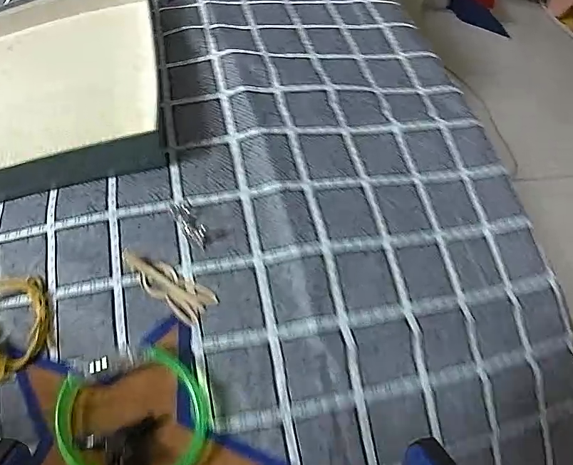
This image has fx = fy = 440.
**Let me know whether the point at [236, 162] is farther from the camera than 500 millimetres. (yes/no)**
no

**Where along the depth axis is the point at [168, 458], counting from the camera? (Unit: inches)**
About 7.4 inches.

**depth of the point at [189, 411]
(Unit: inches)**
7.9 inches.

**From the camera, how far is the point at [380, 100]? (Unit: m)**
Approximately 0.319 metres.

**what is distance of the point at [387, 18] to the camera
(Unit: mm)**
Estimated at 376 millimetres.

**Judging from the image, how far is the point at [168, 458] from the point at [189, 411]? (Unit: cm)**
2.6 centimetres

